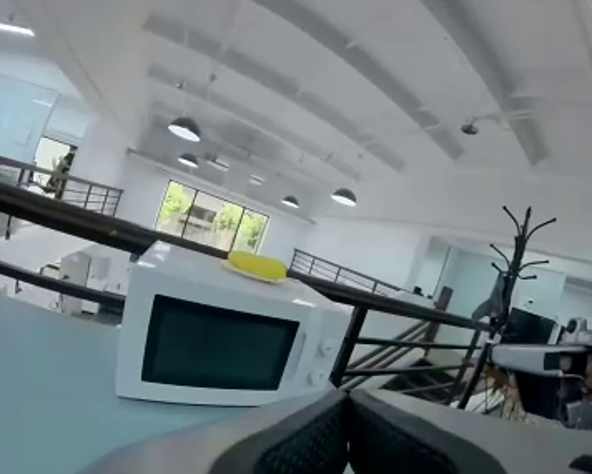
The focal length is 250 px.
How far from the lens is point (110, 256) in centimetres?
704.0

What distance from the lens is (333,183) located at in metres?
6.801

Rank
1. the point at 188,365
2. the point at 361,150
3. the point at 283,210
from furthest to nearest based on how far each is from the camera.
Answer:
the point at 283,210 → the point at 361,150 → the point at 188,365

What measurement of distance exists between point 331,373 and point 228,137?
6887mm

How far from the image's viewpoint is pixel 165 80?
4732mm

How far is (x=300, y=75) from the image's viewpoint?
13.063 ft

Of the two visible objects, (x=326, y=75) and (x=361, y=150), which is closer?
(x=326, y=75)

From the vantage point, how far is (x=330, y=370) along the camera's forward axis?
0.521m

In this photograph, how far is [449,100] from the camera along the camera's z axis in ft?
9.860

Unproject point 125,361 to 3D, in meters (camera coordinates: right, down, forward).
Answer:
(-0.294, 0.197, 0.362)

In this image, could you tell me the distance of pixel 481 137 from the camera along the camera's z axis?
3259 millimetres

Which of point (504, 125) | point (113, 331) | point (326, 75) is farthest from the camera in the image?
point (326, 75)

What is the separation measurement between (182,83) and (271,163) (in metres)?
3.245

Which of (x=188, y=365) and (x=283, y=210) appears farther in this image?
(x=283, y=210)

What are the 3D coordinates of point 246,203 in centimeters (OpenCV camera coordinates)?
(-127.8, -86.9, 663.4)

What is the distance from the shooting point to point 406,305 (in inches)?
46.86

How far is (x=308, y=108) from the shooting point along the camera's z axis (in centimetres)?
451.2

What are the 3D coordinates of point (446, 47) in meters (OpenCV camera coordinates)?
(1.567, -2.219, 2.202)

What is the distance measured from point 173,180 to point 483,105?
672.5 centimetres

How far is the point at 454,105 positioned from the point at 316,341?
4012mm

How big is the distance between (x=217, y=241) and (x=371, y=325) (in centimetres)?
468.0

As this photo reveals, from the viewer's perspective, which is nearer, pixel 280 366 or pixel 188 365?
pixel 188 365

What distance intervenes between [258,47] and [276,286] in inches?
171.60
